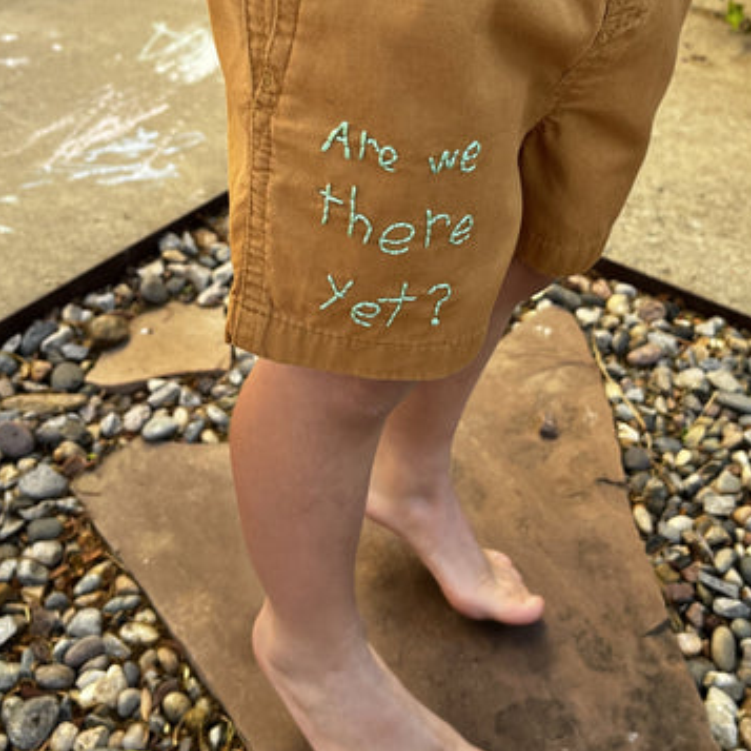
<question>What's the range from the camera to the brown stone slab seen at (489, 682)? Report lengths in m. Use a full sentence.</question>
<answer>In this image, the depth of the brown stone slab seen at (489, 682) is roughly 0.971 m.</answer>
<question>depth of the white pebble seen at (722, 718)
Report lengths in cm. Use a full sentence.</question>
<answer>The z-distance from the camera to the white pebble seen at (722, 718) is 98.6 cm.</answer>
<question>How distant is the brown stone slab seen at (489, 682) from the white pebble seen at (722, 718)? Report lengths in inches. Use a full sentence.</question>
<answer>Taking depth into account, the white pebble seen at (722, 718) and the brown stone slab seen at (489, 682) are 5.3 in apart.</answer>
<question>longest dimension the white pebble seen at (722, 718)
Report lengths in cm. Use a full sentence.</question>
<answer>The object referred to as the white pebble seen at (722, 718) is roughly 3.7 cm long.</answer>
